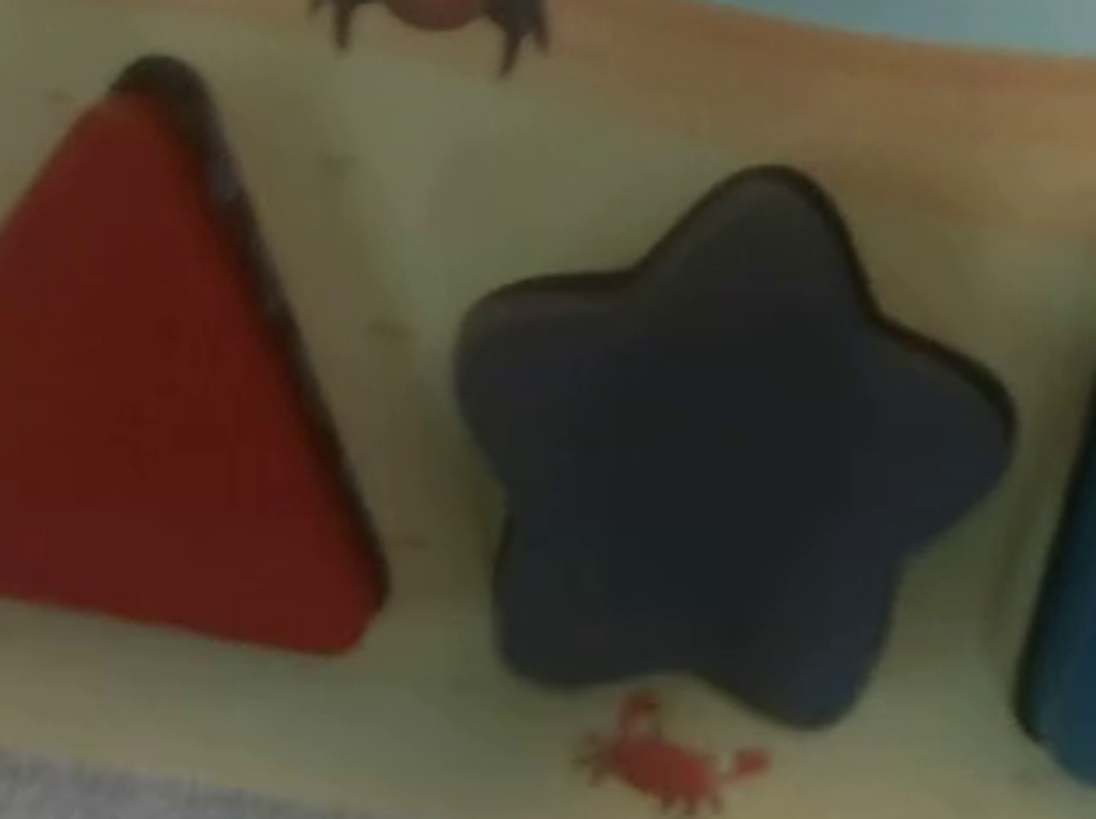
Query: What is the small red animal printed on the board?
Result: A crab
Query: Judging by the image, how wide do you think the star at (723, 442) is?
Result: about 1.3 inches
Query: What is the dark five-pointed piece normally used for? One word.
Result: Play
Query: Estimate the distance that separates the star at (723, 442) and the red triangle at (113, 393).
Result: about 1.5 inches
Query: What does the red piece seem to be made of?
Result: Painted wood
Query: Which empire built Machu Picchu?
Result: Machu Picchu was built by the Inca Empire.
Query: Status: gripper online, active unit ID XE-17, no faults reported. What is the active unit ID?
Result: XE-17
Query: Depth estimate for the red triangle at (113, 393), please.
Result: about 5.2 inches
